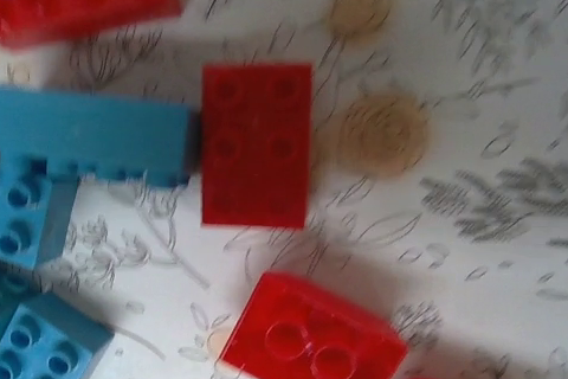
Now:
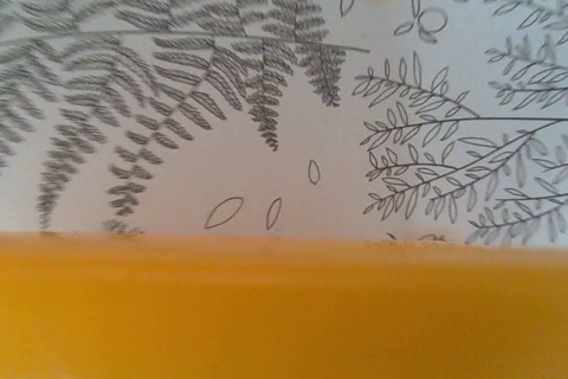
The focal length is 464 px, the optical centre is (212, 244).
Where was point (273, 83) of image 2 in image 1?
out of view
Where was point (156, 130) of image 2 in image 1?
out of view
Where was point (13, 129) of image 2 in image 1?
out of view
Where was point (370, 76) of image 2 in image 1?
out of view
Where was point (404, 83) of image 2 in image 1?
out of view
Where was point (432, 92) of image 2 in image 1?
out of view
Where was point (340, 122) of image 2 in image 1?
out of view
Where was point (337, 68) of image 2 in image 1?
out of view
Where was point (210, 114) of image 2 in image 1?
out of view
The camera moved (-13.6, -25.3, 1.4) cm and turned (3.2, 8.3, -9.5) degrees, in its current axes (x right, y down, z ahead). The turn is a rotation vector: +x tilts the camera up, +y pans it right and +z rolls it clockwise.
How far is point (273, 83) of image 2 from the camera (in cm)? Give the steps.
Match in image 1: out of view, so can't triangulate
Depth by eye ≈ 12.3 cm
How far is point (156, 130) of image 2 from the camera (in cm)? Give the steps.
Match in image 1: out of view, so can't triangulate
Depth by eye ≈ 12.6 cm
